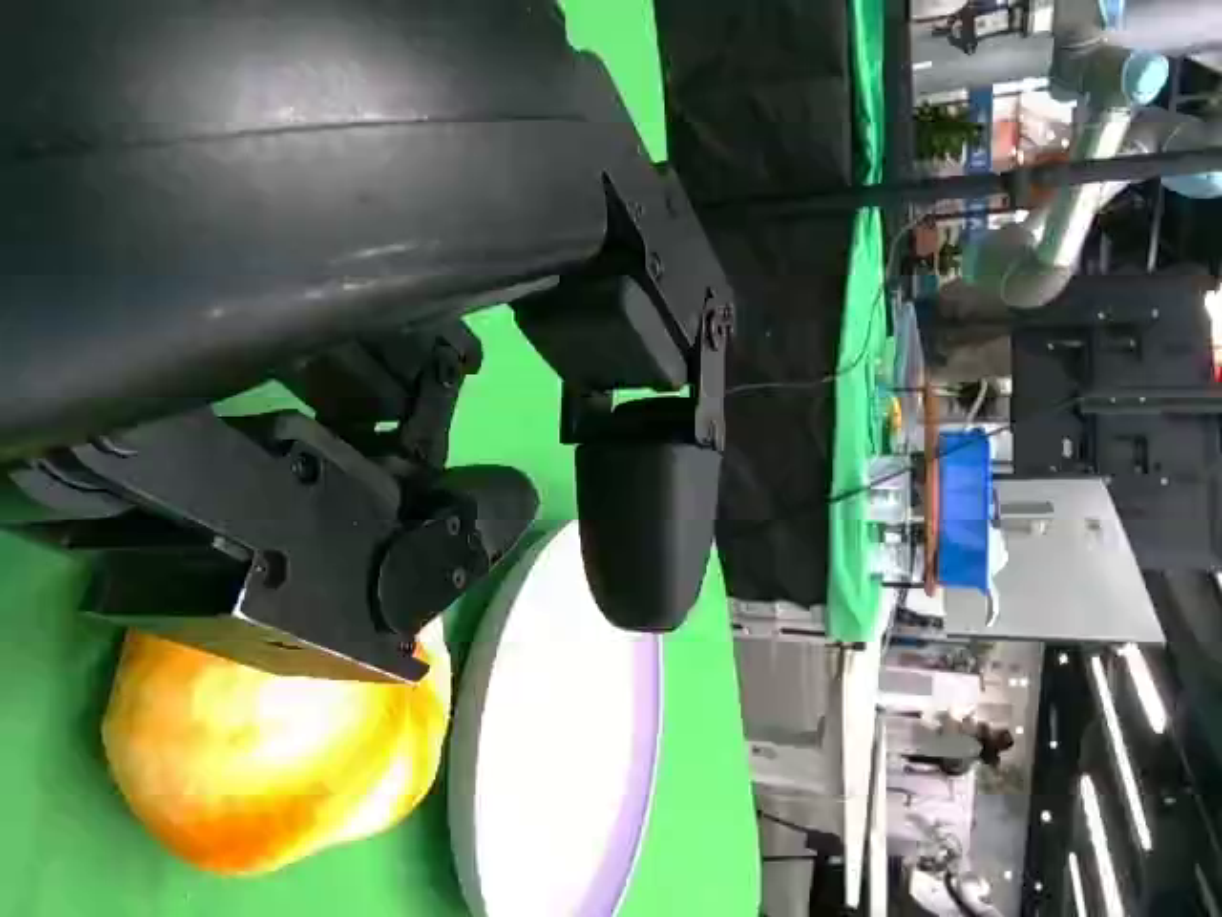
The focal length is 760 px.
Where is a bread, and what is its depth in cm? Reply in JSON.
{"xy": [247, 763], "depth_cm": 15.4}
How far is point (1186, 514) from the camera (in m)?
2.071
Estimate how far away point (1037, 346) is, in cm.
234.6
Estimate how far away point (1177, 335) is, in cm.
217.7
